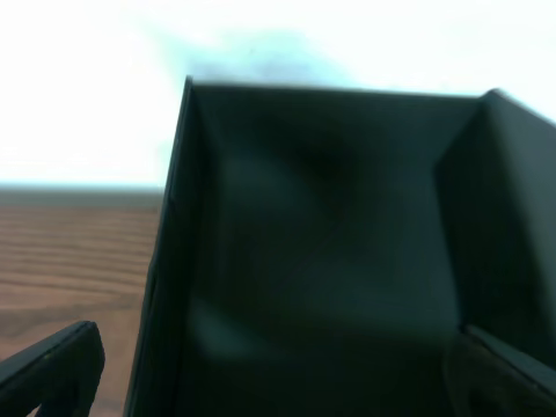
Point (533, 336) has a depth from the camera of 0.180 m.
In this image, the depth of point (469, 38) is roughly 0.192 m.
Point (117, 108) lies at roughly 0.233 m from the camera.
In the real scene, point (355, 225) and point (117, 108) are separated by 0.176 m, point to point.
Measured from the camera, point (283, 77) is 0.213 m away.
